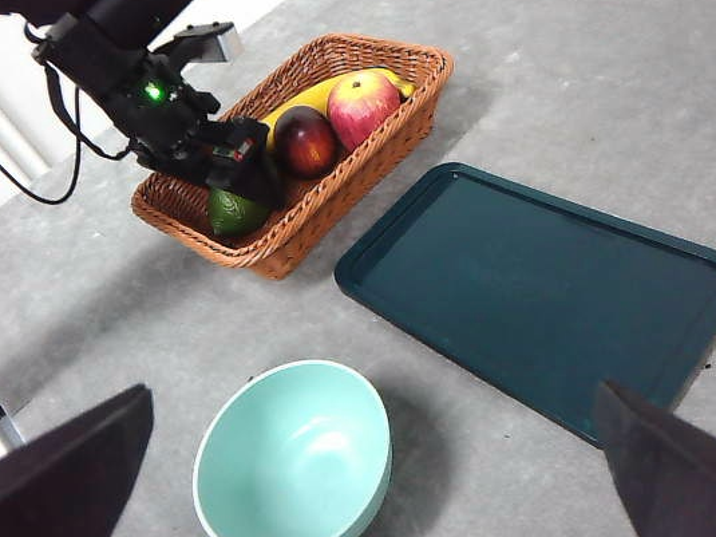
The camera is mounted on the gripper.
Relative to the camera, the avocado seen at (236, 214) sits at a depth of 53.4 centimetres.
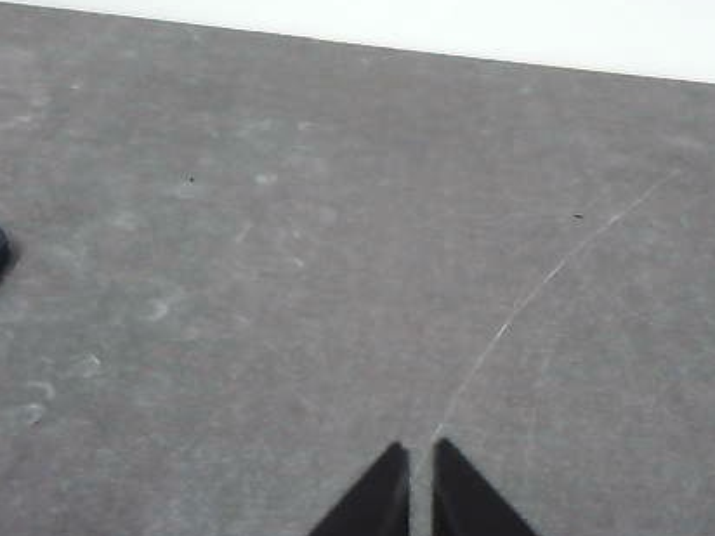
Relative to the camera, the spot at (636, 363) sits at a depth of 34.5 centimetres.
